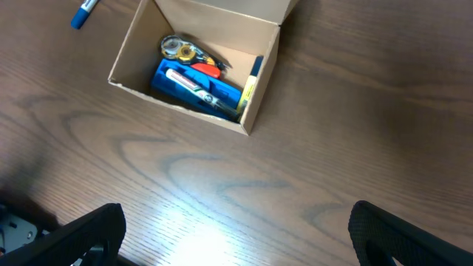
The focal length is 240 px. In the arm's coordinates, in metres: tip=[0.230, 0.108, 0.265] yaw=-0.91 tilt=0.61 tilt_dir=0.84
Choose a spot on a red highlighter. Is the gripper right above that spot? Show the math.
Red highlighter: at (209, 69)
Where the gripper would land: (258, 185)
Gap right in the image: about -0.074 m
Gap up in the image: about 0.179 m
Image right, in the arm's axes = (cos(yaw), sin(yaw)) = (cos(-0.91), sin(-0.91)) = (0.614, -0.790)
Image up, in the arm's axes = (-sin(yaw), cos(yaw)) = (0.790, 0.614)
Move = gap right * image right + gap up * image up = -0.074 * (0.614, -0.790) + 0.179 * (0.790, 0.614) = (0.096, 0.168) m
New position = tip + move = (0.230, 0.108) + (0.096, 0.168) = (0.326, 0.276) m
Distance to move = sqrt(0.096^2 + 0.168^2) = 0.193 m
Lined up (within 0.02 m)? 0.193 >= 0.02, so no
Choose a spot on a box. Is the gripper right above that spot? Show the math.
Box: at (230, 26)
Where the gripper would land: (258, 185)
Gap right in the image: about -0.034 m
Gap up in the image: about 0.224 m
Image right, in the arm's axes = (cos(yaw), sin(yaw)) = (cos(-0.91), sin(-0.91)) = (0.614, -0.790)
Image up, in the arm's axes = (-sin(yaw), cos(yaw)) = (0.790, 0.614)
Move = gap right * image right + gap up * image up = -0.034 * (0.614, -0.790) + 0.224 * (0.790, 0.614) = (0.156, 0.164) m
New position = tip + move = (0.230, 0.108) + (0.156, 0.164) = (0.386, 0.272) m
Distance to move = sqrt(0.156^2 + 0.164^2) = 0.226 m
Lined up (within 0.02 m)? 0.226 >= 0.02, so no
